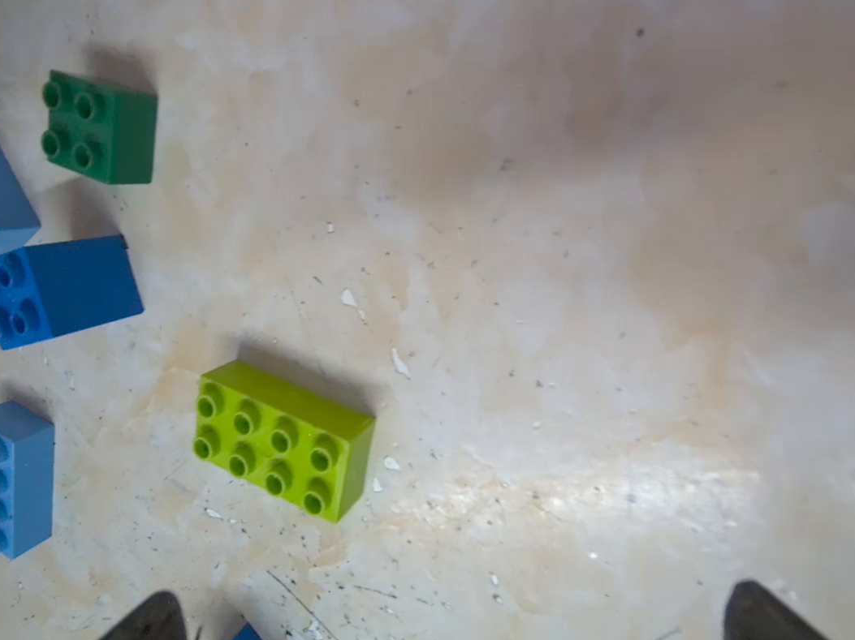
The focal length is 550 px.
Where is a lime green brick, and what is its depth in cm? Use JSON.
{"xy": [289, 440], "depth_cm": 18.7}
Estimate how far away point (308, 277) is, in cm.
20.0
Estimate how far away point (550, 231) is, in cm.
16.7
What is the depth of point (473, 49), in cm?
16.4
